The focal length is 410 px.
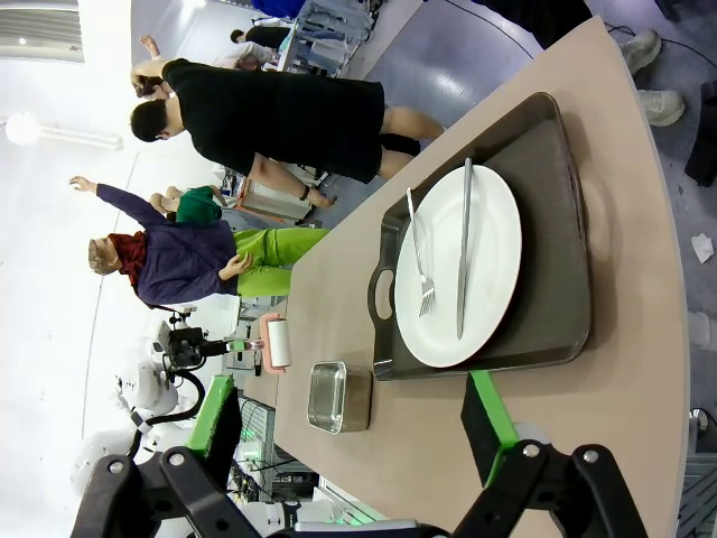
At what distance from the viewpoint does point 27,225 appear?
374.9 cm

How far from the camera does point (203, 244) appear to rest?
6.712 feet

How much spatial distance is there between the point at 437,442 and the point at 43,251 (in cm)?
515.2

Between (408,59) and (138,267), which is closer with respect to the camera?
(138,267)

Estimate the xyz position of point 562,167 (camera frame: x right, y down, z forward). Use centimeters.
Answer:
(21.2, -11.3, 37.7)

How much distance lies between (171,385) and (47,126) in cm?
524.2

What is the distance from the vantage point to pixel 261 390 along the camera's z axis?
2480 mm

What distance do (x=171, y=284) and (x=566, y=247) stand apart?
1.989 m

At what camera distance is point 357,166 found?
1.429 meters

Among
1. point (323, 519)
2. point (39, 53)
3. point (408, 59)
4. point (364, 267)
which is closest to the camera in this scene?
point (364, 267)

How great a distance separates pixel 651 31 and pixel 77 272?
17.623ft

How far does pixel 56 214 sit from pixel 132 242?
10.789 feet

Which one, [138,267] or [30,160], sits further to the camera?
[30,160]

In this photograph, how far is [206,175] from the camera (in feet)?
16.747

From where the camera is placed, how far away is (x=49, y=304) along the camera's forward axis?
148.13 inches

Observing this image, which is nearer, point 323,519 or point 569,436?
point 569,436

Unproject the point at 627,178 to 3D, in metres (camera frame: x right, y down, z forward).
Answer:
(0.242, -0.088, 0.304)

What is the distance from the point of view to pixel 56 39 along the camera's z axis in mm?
3094

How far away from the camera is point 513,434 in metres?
0.103

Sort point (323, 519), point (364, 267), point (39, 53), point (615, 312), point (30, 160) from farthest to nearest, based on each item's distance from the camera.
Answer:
point (30, 160) > point (39, 53) > point (323, 519) > point (364, 267) > point (615, 312)

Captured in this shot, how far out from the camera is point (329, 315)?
0.948 metres

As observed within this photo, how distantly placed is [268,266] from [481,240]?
1923mm

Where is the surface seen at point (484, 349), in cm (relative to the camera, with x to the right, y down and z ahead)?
(14.2, 8.3, 44.3)
